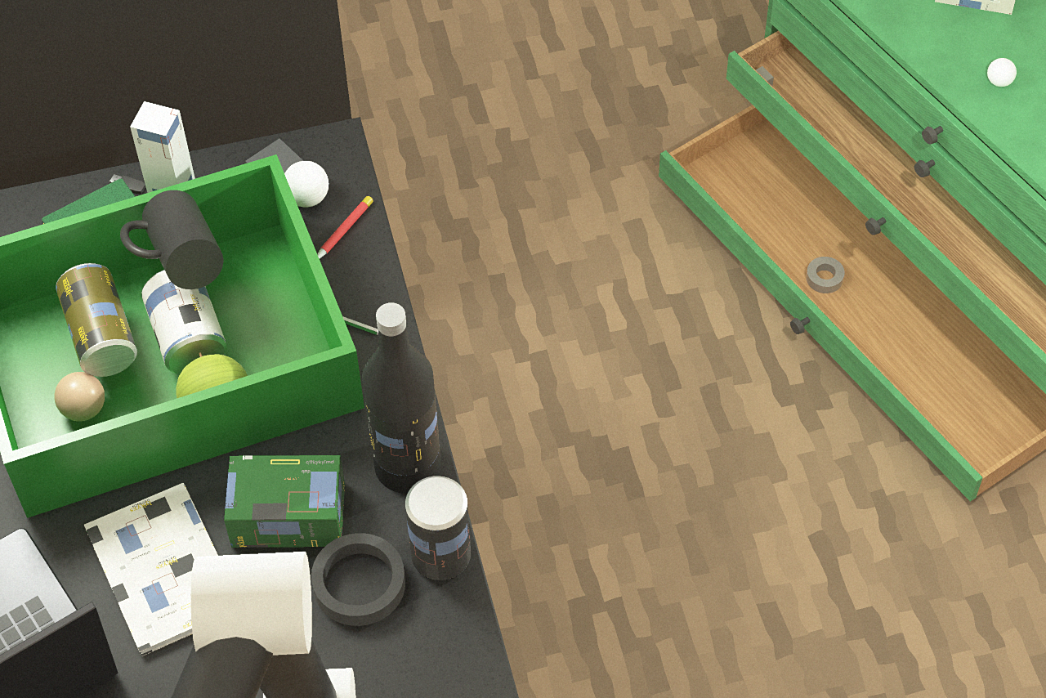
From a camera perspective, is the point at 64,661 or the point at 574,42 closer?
the point at 64,661

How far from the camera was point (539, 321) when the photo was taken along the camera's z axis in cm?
346.5

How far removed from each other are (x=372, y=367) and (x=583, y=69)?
164.9 cm

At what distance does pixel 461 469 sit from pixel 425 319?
292 mm

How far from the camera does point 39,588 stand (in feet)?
7.58

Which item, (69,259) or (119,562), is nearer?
(119,562)

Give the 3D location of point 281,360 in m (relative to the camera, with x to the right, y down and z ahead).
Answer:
(-0.284, 0.014, 2.481)

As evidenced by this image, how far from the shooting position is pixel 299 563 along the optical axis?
1656 millimetres

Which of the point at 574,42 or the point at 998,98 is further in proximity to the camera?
the point at 574,42

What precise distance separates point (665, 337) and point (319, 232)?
99.1 centimetres

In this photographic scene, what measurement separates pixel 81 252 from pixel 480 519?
38.09 inches

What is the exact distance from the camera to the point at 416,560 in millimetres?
2304

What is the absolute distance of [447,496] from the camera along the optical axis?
224.1 cm

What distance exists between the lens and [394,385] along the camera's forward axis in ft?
7.26

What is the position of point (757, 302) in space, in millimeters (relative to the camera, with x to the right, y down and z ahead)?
(386, -77, 3481)

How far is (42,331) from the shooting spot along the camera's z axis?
8.230ft

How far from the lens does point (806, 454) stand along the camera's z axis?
10.888ft
